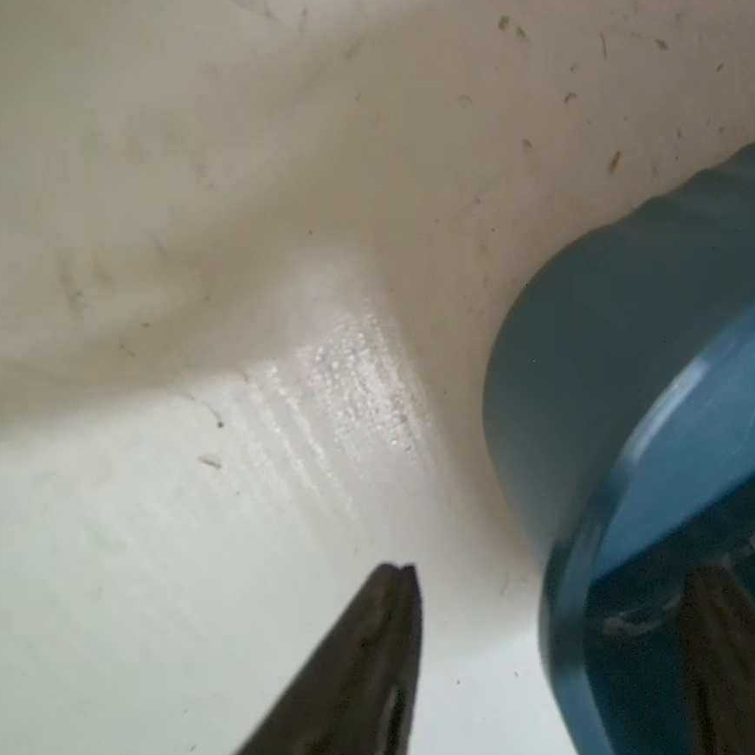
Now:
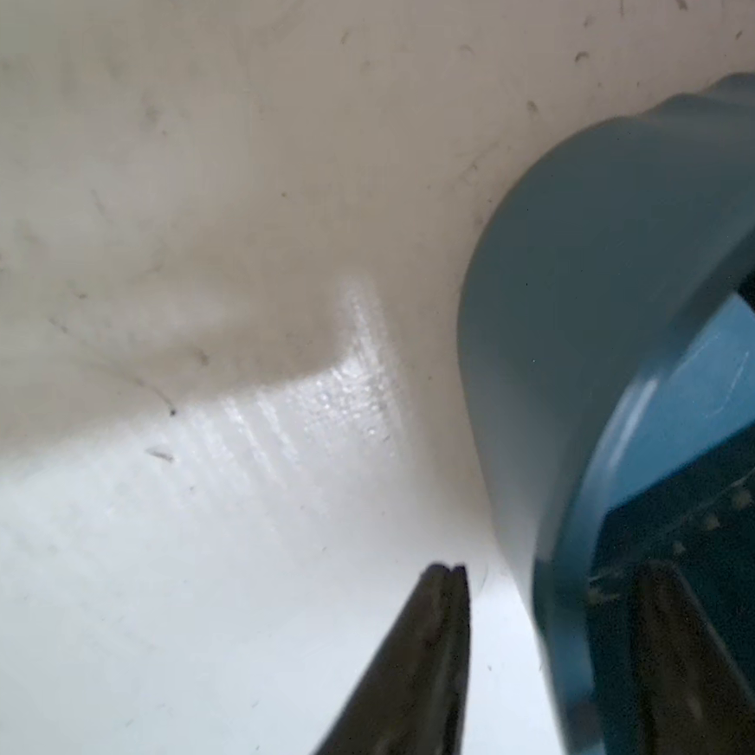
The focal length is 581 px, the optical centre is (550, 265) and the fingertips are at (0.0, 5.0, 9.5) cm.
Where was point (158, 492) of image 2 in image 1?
[209, 496]
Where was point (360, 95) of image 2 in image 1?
[373, 143]
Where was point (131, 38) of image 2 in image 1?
[184, 109]
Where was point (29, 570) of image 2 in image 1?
[103, 564]
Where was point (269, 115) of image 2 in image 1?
[297, 165]
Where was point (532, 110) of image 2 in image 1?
[527, 147]
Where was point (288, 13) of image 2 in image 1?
[310, 79]
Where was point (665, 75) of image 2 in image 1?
[650, 108]
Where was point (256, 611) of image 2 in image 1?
[295, 608]
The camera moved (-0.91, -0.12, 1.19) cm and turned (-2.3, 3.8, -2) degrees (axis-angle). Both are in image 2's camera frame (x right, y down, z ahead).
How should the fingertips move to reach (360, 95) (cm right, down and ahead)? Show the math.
In image 1: (373, 143)
Lens distortion: small
With the camera's turn undone = (373, 143) rotated by (2.3, -3.8, 2) degrees = (333, 108)
Shift in x = 333 - 360 = -27 px
Pixels from centre = 333 - 550 = -217 px
Depth = (focal length × move right - pixels from centre × move ahead) / shift = (581 × (-0.91) - (-217) × 1.19) / (-27) = (-528.71 - (-258.23)) / (-27) = -270.48 / (-27) = 10.0 cm
Right of the camera ≈ -3.3 cm
Down from the camera ≈ -2.7 cm
From the fingertips = (right, down, depth) - fingertips = (-3.3, -2.7, 10.0) - (0.0, 5.0, 9.5) = (-3.3, -7.7, 0.5) cm
If I closed now, would that point be between the fingertips? no
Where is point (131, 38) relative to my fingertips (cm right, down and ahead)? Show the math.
In image 1: (184, 109)
Lens distortion: small, but non-square pixels can throw off triangulation
Estimated depth ≈ 8.0 cm
Right of the camera ≈ -5.8 cm
Down from the camera ≈ -2.9 cm
From the fingertips = (right, down, depth) - fingertips = (-5.8, -2.9, 8.0) - (0.0, 5.0, 9.5) = (-5.8, -7.9, -1.5) cm
If I closed now, would that point be between the fingertips? no
